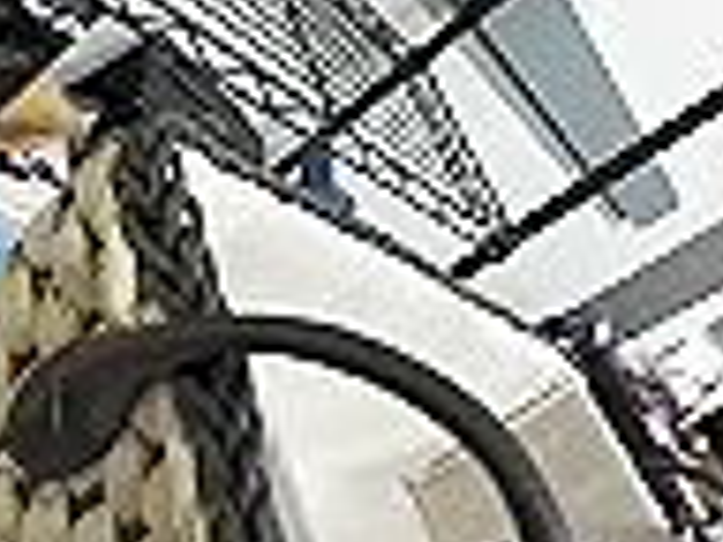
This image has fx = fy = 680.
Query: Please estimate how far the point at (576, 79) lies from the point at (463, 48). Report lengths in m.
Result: 0.209
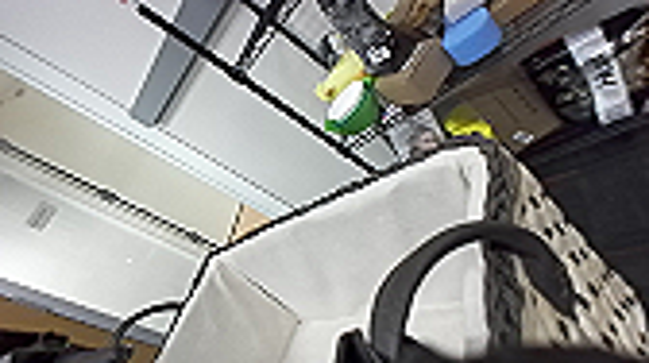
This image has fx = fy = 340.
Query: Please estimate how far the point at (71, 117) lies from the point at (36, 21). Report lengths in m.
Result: 1.222
